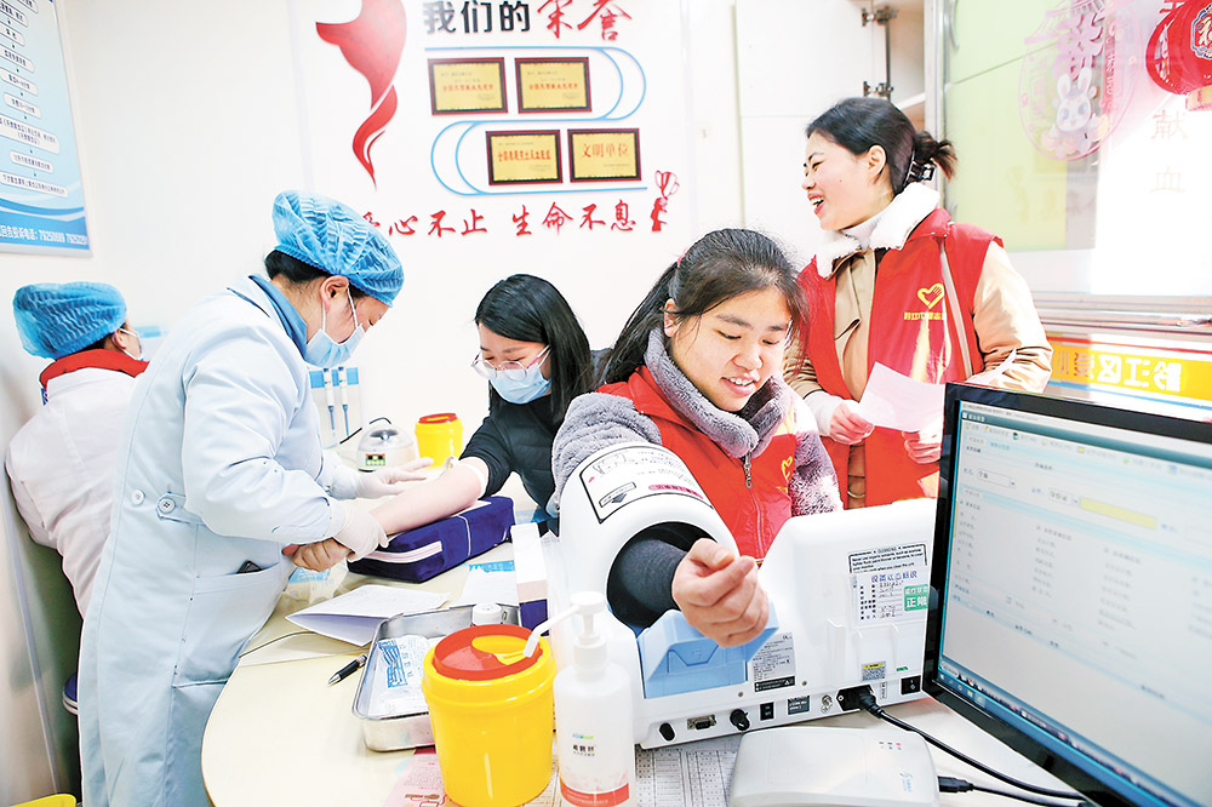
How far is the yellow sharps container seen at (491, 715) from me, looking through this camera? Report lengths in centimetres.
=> Around 84.7 cm
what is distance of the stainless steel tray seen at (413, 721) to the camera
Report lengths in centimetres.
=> Around 97.4 cm
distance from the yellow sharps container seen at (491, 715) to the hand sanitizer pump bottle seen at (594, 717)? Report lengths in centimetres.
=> Around 12.1 cm
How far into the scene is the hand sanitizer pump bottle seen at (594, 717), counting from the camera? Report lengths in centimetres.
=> Around 78.7 cm
